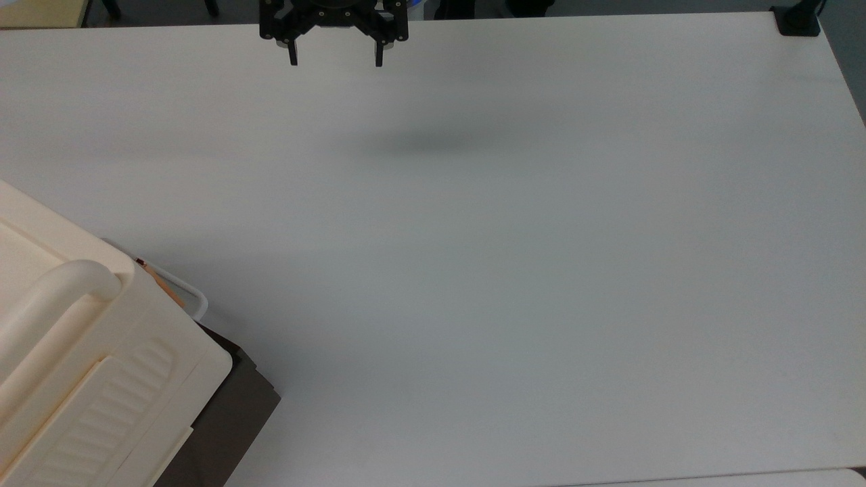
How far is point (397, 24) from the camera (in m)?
0.621
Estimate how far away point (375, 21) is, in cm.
62.8
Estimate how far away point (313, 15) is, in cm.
59.1
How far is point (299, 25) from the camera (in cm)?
60.6
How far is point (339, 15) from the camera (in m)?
0.605
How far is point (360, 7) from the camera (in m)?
0.597
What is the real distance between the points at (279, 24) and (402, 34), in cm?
12.8
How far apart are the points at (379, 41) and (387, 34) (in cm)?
1.1
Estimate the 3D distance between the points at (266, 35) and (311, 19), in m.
0.057
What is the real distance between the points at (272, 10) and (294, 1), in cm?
2.5
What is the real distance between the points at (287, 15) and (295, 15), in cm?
1.8
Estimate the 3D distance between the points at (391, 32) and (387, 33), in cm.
0.5
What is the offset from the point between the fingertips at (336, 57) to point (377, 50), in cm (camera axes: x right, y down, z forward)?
4.8, -0.1, -2.3
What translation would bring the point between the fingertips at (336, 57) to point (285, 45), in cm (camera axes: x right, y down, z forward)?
-5.0, -0.2, -3.4
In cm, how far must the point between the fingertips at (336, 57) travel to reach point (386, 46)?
6.3
